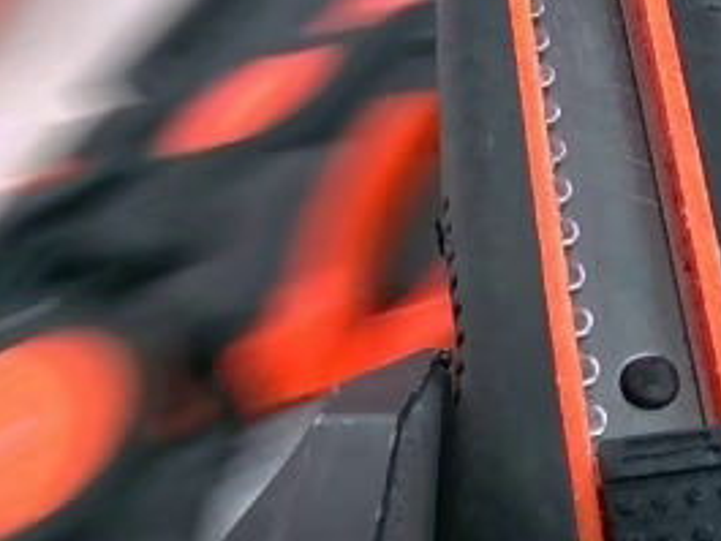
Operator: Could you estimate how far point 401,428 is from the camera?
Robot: 7.7 centimeters
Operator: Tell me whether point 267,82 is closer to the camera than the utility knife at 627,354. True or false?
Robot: False
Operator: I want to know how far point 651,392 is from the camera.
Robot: 8.5 centimeters
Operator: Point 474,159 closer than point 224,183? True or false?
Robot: True
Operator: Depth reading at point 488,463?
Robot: 8.2 centimeters
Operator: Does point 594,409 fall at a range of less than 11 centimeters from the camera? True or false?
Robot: True
